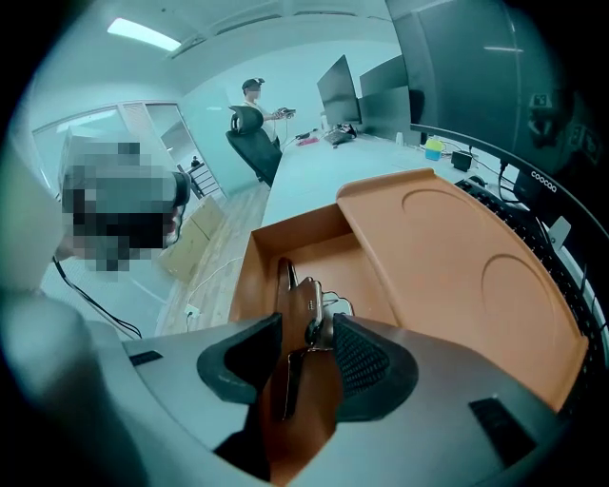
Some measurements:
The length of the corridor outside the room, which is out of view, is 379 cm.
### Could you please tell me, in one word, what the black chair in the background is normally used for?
Sitting

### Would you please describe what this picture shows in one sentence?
A gripper with dark fingertips reaches into an open orange-brown box on a white desk, with its lid leaning to one side, monitors along the desk and people in the background.

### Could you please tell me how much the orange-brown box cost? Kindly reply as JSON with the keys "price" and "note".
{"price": null, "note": "The price can't be told from the photo."}

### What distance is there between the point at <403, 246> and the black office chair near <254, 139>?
94.3 centimetres.

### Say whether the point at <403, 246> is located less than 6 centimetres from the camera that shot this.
No.

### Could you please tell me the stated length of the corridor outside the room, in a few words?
It is 379 cm.

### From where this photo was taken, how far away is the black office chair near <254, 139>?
70.3 centimetres.

